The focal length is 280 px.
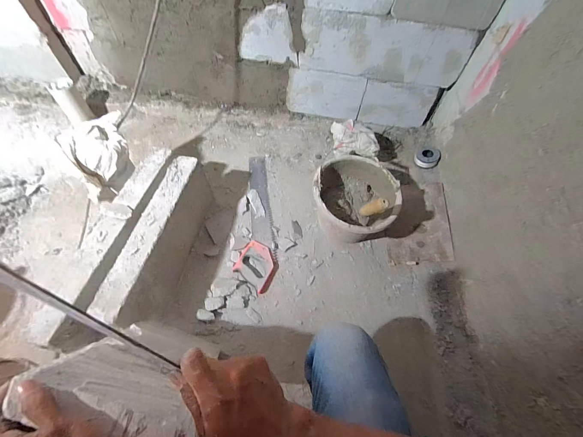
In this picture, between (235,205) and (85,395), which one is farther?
(235,205)

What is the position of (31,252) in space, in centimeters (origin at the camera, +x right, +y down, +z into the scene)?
(-82.3, 10.9, 89.8)

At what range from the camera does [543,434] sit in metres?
0.53

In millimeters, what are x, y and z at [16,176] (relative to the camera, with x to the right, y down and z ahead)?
(-1012, -156, 1046)

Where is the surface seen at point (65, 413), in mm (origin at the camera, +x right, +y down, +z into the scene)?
(-235, 203, 296)

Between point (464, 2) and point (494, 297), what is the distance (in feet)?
2.76

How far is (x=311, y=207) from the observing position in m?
1.05

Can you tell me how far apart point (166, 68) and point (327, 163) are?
816mm

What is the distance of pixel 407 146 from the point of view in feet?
3.98

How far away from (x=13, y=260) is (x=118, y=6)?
0.93 meters

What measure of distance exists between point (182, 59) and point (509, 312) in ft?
4.45

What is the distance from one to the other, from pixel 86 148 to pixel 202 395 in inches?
32.45

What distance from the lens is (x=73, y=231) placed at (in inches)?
38.20

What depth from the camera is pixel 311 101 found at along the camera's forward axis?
3.971 ft

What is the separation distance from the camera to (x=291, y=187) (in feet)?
3.61

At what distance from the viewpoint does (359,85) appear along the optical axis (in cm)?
112.0

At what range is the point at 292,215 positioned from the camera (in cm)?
102.7

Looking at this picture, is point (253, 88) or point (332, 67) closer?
point (332, 67)

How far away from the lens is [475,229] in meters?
0.83

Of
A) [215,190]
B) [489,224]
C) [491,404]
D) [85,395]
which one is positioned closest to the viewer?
[85,395]

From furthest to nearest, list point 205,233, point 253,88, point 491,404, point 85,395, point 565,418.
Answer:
point 253,88 > point 205,233 > point 491,404 > point 565,418 > point 85,395

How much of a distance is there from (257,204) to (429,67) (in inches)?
31.17

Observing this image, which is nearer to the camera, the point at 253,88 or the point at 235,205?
the point at 235,205
